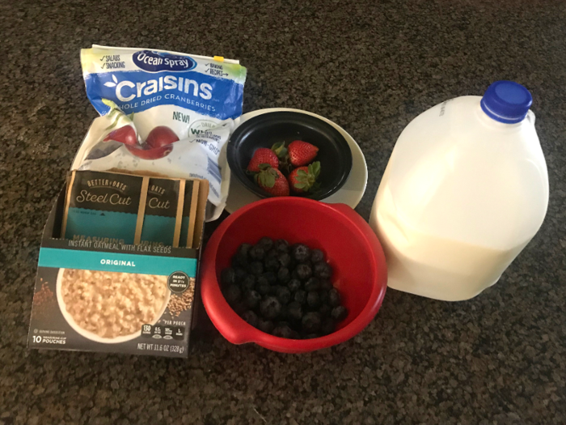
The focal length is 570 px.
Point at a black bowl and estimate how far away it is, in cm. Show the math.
Position in the image: (287, 134)
Edge pixels: (230, 138), (350, 157)
Span in the image = √((350 − 230)² + (157 − 138)²) = 121 px
Physical span ≈ 15.3 cm
Distance from the camera = focal length × physical span / span in the image = 570 × 15.3 / 121 = 72.1 cm
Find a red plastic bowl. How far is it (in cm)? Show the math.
Position in the image: (314, 233)
Edge pixels: (201, 269), (384, 261)
Span in the image = √((384 − 201)² + (269 − 261)²) = 183 px
Physical span ≈ 19.3 cm
Distance from the camera = focal length × physical span / span in the image = 570 × 19.3 / 183 = 60.1 cm
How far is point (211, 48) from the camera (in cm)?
85.4
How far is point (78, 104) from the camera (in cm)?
76.6
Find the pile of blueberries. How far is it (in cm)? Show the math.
Position in the image: (283, 289)
Edge pixels: (233, 265), (343, 318)
Span in the image = √((343 − 233)² + (318 − 265)²) = 122 px
Physical span ≈ 12.8 cm
Distance from the camera = focal length × physical span / span in the image = 570 × 12.8 / 122 = 59.8 cm
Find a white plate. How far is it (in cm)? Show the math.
Position in the image: (339, 197)
Edge pixels: (230, 177), (366, 169)
Span in the image = √((366 − 230)² + (177 − 169)²) = 136 px
Physical span ≈ 16.7 cm
Distance from the camera = focal length × physical span / span in the image = 570 × 16.7 / 136 = 70.0 cm
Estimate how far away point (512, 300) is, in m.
0.641
